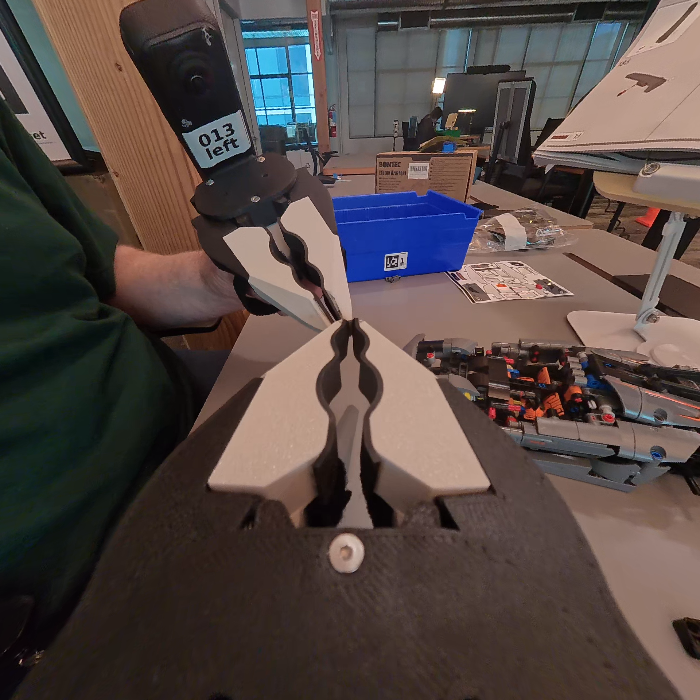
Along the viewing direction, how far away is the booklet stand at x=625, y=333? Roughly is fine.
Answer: 362 millimetres
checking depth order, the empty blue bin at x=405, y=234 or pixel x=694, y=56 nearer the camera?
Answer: Pixel x=694, y=56
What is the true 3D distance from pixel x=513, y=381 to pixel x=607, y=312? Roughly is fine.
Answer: 264 millimetres
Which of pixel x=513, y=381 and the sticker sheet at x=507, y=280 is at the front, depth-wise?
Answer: Pixel x=513, y=381
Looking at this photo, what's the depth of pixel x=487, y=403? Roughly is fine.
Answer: 241 millimetres
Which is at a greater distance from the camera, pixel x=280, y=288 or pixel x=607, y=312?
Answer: Pixel x=607, y=312
